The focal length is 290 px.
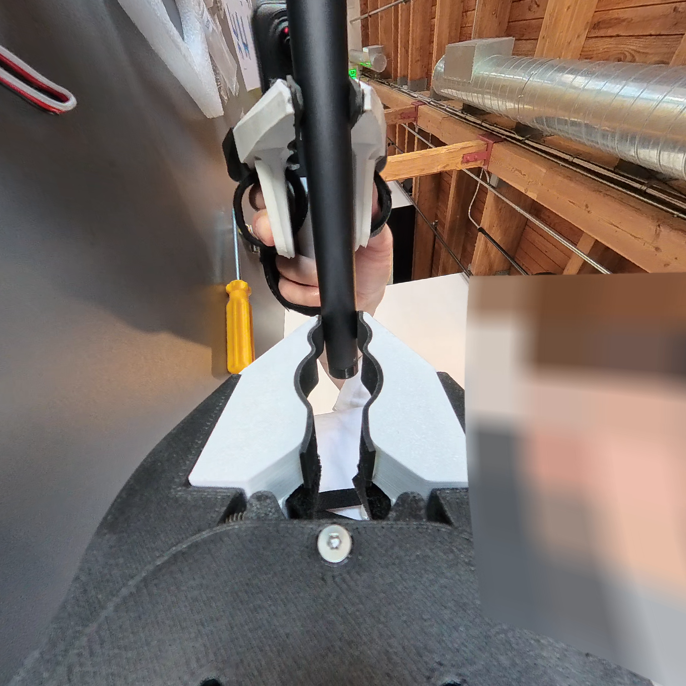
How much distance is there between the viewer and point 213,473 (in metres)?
0.066

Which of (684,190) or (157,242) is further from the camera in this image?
(684,190)

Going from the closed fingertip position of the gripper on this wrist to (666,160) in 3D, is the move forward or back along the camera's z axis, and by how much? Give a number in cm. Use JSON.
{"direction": "forward", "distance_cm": 112.4}

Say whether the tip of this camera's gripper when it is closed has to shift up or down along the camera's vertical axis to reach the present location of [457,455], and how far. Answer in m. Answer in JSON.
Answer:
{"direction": "down", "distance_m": 0.041}

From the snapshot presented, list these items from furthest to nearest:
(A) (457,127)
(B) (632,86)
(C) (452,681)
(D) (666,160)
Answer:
(A) (457,127), (B) (632,86), (D) (666,160), (C) (452,681)

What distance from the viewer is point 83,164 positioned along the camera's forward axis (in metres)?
0.101

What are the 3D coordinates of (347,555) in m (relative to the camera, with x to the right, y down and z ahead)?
(0.001, 0.037, 0.050)

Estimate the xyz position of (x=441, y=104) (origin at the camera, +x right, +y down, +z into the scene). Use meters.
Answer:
(1.297, -3.154, 3.806)

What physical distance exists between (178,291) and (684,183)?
8.062 feet

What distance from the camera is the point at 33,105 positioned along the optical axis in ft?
0.281

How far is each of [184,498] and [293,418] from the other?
0.030 meters

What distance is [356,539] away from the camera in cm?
5.1

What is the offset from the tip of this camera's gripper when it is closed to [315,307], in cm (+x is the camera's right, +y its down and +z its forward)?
(-2.0, -1.2, 6.2)

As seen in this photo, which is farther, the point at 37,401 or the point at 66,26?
the point at 66,26

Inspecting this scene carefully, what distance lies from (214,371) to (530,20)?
14.208ft

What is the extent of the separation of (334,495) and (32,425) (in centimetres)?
25.2

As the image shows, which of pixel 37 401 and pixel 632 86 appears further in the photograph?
pixel 632 86

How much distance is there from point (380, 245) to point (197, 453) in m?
0.182

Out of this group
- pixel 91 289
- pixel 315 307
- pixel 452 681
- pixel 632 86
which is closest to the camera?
pixel 452 681

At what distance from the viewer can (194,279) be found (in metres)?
0.166

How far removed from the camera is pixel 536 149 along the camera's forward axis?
2.323 m

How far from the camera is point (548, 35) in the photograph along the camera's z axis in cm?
218.1

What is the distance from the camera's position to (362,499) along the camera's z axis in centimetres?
26.5

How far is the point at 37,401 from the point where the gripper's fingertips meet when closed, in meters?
0.115

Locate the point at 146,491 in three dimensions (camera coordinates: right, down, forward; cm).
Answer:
(-4.3, 3.2, 6.2)

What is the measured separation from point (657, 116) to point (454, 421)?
208.1 centimetres

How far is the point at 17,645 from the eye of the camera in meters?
0.061
